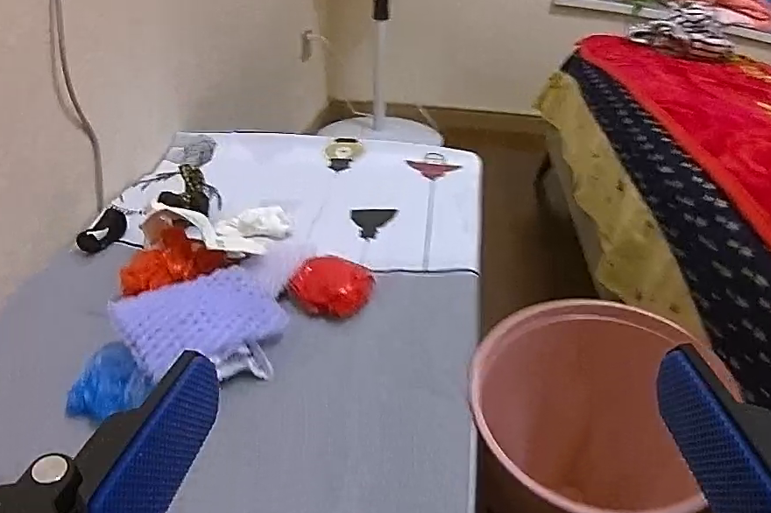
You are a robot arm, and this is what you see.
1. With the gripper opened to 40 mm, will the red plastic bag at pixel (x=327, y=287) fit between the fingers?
No.
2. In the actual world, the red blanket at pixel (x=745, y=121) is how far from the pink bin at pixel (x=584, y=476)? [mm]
521 mm.
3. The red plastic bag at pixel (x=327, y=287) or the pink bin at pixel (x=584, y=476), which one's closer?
The red plastic bag.
